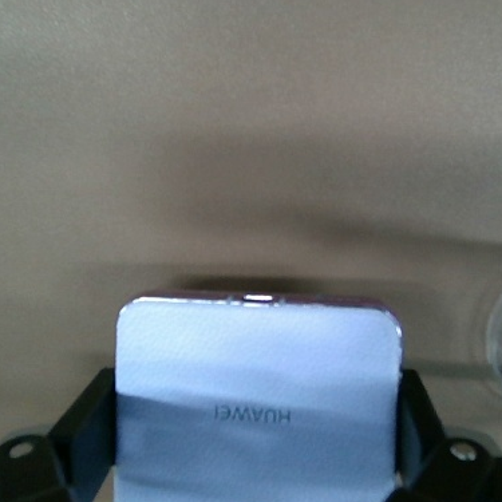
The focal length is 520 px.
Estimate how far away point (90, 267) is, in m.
0.17
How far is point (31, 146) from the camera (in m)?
0.16
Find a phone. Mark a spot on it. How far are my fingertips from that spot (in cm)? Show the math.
Where the fingertips would meet: pixel (263, 388), depth ≈ 16.4 cm
Phone: pixel (257, 398), depth ≈ 13.5 cm
Ahead = object depth - fingertip depth = 13.5 - 16.4 = -2.9 cm
Right of the fingertips ≈ 0.0 cm
Down from the fingertips ≈ -0.8 cm
Total distance = √(ahead² + right² + down²) = √((-2.9)² + 0.0² + (-0.8)²) = 3.0 cm
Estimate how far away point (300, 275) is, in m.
0.17
